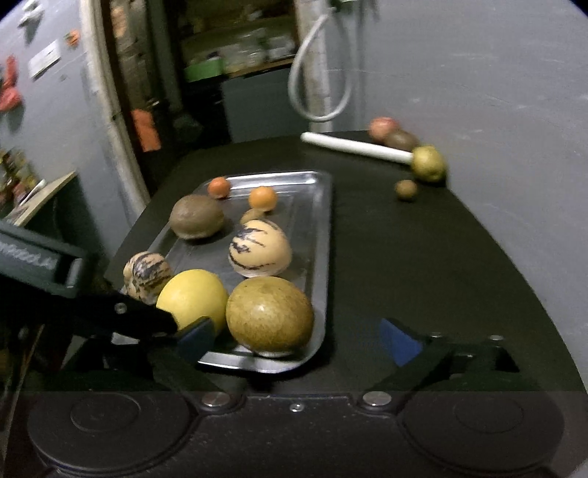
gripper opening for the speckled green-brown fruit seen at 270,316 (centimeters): 5.5
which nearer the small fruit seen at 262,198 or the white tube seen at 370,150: small fruit
